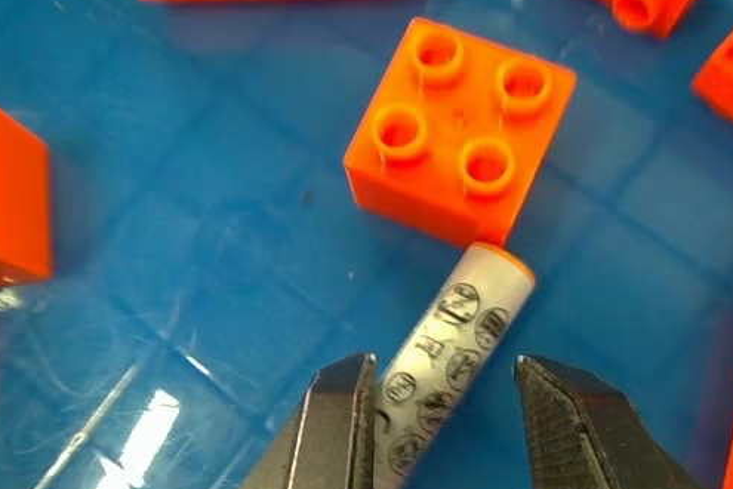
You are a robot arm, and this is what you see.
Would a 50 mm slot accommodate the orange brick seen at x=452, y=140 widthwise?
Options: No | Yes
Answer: Yes
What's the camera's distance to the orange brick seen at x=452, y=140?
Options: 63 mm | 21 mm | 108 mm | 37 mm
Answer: 108 mm
